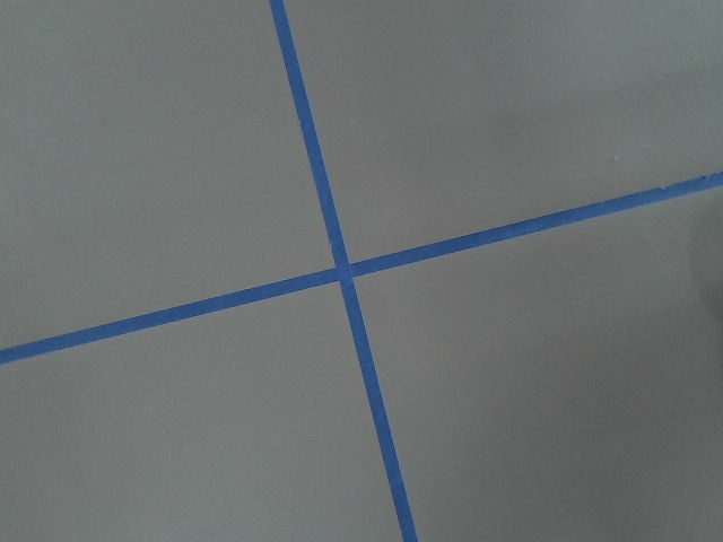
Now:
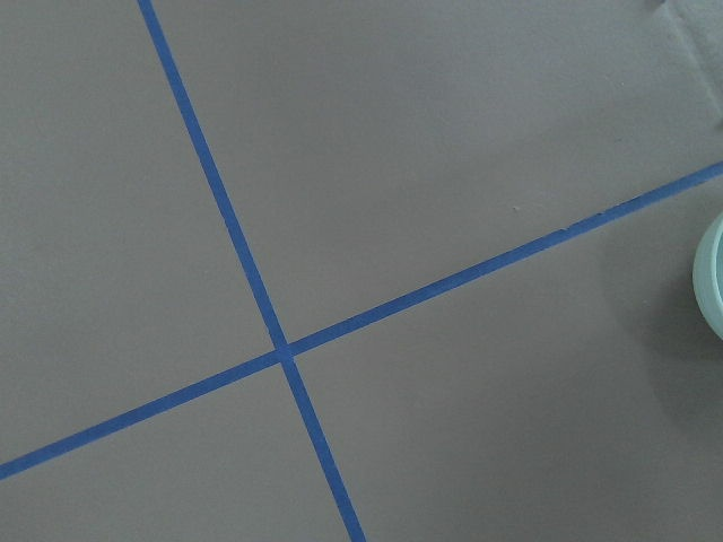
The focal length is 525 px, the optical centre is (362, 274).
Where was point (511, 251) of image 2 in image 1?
[600, 202]
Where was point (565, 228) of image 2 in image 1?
[664, 187]
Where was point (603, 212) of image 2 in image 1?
[708, 177]
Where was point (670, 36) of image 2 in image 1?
out of view
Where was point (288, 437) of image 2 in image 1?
[337, 357]
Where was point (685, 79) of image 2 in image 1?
out of view
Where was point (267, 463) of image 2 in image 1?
[312, 379]
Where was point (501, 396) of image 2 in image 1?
[561, 352]
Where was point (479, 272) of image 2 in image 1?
[562, 220]
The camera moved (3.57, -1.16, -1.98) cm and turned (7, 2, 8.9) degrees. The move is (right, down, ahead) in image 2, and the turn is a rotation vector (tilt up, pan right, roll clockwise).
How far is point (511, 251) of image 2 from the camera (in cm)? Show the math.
Same point in image 1: (600, 202)
Lens distortion: small
With the camera's turn undone = (600, 202) rotated by (-7, -2, -8.9) degrees = (567, 233)
Shift in x = 567 − 511 = 56 px
Pixels from centre = 567 − 362 = 205 px
Depth = (focal length × move right − pixels from centre × move ahead) ÷ shift = (525 × 3.57 − 205 × (-1.98)) ÷ 56 = (1874.25 − (-405.9)) ÷ 56 = 2280.15 ÷ 56 = 40.7 cm
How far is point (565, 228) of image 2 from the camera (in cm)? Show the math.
Same point in image 1: (664, 187)
Lens distortion: small
With the camera's turn undone = (664, 187) rotated by (-7, -2, -8.9) degrees = (624, 210)
Shift in x = 624 − 565 = 59 px
Pixels from centre = 624 − 362 = 262 px
Depth = (focal length × move right − pixels from centre × move ahead) ÷ shift = (525 × 3.57 − 262 × (-1.98)) ÷ 59 = (1874.25 − (-518.76)) ÷ 59 = 2393.01 ÷ 59 = 40.6 cm
